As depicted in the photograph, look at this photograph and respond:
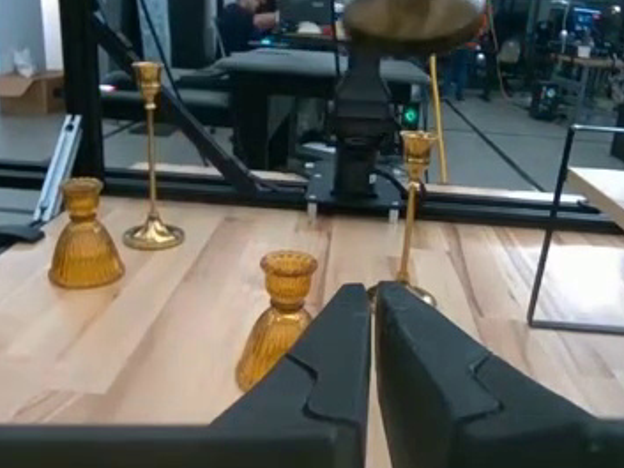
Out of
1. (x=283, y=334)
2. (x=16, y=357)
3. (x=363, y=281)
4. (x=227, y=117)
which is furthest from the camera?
(x=227, y=117)

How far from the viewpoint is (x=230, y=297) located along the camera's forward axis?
0.53 m

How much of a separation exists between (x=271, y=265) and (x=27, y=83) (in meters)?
5.49

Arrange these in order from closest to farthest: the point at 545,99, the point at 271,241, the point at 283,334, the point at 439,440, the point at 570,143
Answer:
the point at 439,440 → the point at 283,334 → the point at 570,143 → the point at 271,241 → the point at 545,99

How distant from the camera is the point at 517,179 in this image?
4017mm

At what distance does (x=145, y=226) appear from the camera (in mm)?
649

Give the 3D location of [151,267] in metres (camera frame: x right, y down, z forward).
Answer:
(-0.162, 0.033, 0.583)

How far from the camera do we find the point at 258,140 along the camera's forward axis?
1.26 metres

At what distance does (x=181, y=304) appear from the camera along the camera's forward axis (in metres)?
0.51

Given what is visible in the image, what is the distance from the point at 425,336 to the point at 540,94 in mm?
5884

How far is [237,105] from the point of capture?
1.23 meters

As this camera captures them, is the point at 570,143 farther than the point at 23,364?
Yes

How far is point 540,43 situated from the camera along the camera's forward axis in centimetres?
526.5

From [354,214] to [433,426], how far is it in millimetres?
697

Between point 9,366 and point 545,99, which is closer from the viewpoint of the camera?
point 9,366

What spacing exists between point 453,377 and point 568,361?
44.3 cm

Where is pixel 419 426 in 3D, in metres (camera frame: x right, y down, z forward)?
(0.014, 0.025, 0.076)

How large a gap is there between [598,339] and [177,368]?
0.35 metres

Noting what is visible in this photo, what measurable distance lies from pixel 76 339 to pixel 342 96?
422mm

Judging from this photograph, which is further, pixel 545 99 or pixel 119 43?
pixel 545 99

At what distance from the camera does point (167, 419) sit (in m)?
0.37

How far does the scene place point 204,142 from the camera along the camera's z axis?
0.74 meters

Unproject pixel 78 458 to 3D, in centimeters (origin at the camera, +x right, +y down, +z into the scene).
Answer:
(-1.4, 1.4, 3.6)
